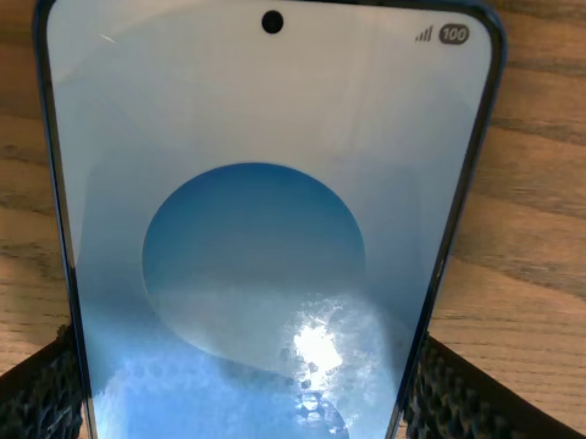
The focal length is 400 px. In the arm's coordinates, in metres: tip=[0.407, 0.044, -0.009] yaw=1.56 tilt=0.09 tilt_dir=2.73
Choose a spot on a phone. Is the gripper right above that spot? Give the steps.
Phone: pixel (265, 123)
Where the gripper would land: (244, 360)
Error right in the image ≈ 0.002 m
Error up in the image ≈ 0.057 m
Image right, in the arm's axes = (cos(yaw), sin(yaw)) = (cos(1.56), sin(1.56)) = (0.011, 1.000)
Image up, in the arm's axes = (-sin(yaw), cos(yaw)) = (-1.000, 0.011)
Move = error right × image right + error up × image up = 0.002 × (0.011, 1.000) + 0.057 × (-1.000, 0.011) = (-0.057, 0.003) m
Target = tip + move = (0.407, 0.044) + (-0.057, 0.003) = (0.350, 0.047) m
Distance to move = √((-0.057)² + 0.003²) = 0.057 m
Lined up (within 0.02 m)? 0.057 ≥ 0.02, so no
